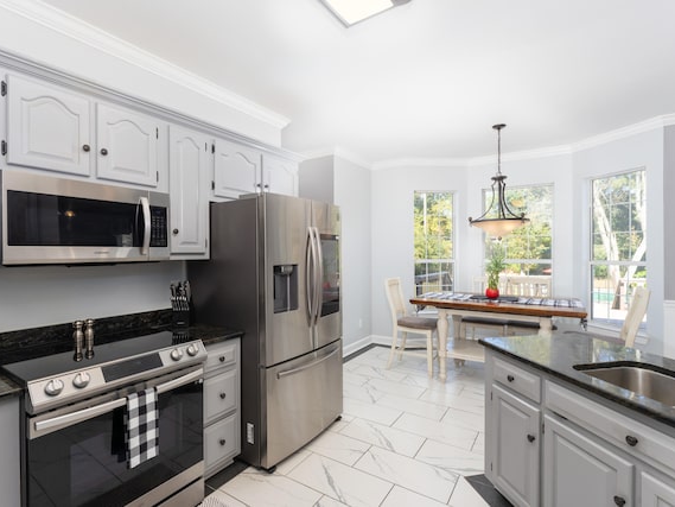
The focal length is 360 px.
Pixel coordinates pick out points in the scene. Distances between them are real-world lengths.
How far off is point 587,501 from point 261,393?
174 cm

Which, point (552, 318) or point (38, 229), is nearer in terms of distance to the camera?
point (38, 229)

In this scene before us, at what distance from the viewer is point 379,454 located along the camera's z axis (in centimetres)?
261

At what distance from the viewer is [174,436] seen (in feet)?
6.39

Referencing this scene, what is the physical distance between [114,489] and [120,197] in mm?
1492

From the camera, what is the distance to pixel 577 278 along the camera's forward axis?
4657mm

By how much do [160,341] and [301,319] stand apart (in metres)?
0.92

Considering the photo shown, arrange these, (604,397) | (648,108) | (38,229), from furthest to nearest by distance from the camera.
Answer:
1. (648,108)
2. (38,229)
3. (604,397)

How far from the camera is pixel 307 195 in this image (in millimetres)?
4919

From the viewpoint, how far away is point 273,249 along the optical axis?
239 centimetres

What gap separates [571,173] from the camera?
477cm

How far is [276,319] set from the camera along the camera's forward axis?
2416 millimetres

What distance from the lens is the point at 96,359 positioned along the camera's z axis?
5.75 ft

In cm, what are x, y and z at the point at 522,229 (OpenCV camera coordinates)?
(257, -33, 509)

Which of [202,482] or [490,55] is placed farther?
[490,55]

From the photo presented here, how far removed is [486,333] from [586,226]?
1.84 meters

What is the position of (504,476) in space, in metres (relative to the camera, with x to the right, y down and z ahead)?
(0.91, 1.21, 1.98)

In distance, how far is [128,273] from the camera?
251 cm

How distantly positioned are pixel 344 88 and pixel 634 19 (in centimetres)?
186

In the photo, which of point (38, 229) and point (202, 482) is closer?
point (38, 229)

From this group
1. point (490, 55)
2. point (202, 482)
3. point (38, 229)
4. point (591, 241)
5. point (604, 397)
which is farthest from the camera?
point (591, 241)

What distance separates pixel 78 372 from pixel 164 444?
613 mm

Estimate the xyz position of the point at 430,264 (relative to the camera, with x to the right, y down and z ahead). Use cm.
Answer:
(137, 16, 541)
